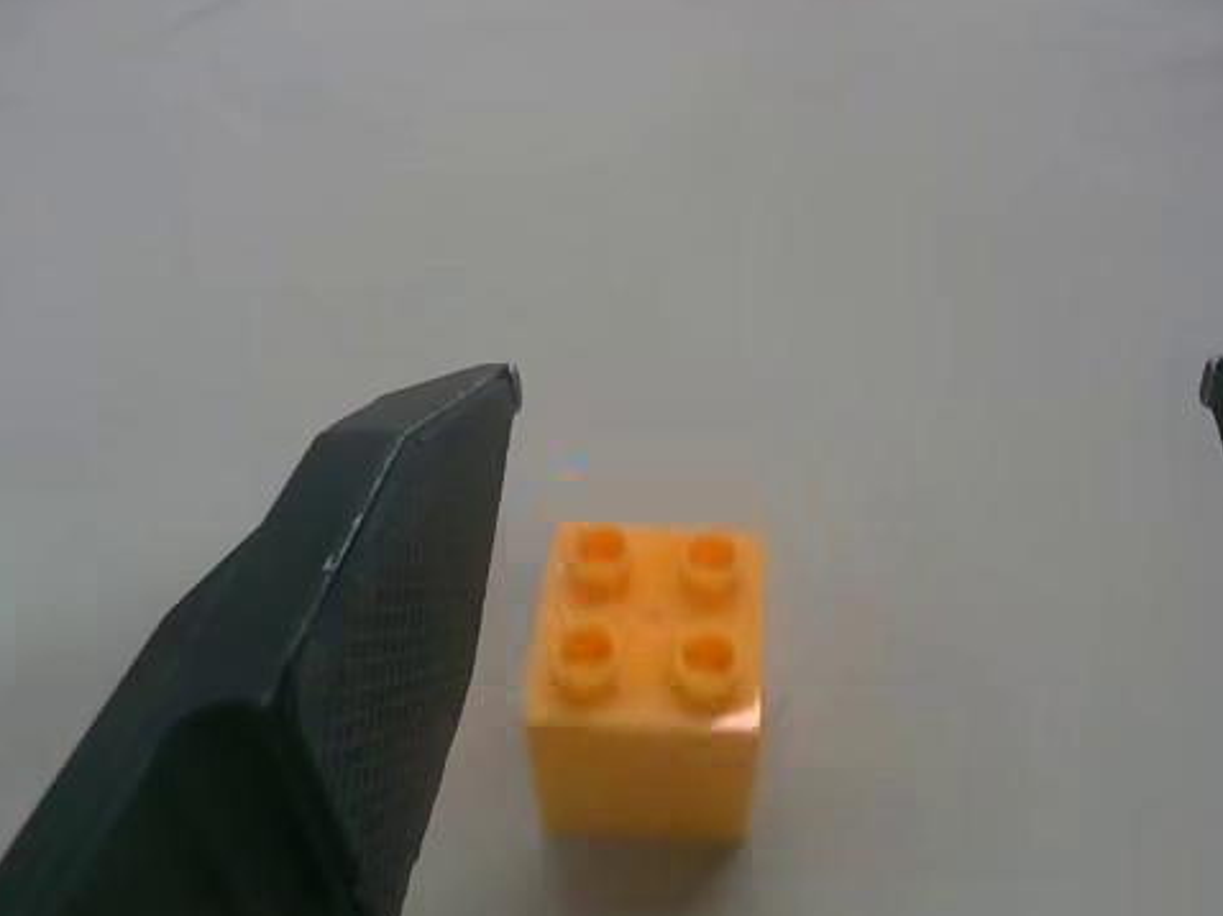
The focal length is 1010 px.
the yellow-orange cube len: 4.3 centimetres
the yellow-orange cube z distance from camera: 13.1 centimetres
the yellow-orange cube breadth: 3.0 centimetres
